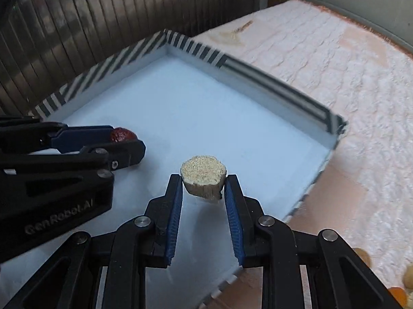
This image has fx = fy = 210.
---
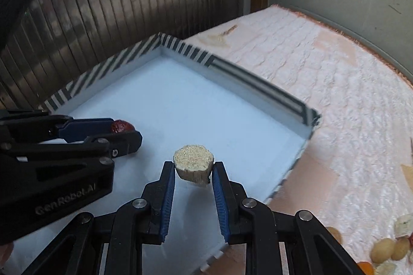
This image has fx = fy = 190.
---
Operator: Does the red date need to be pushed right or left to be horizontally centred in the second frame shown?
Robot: right
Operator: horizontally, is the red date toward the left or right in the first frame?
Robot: left
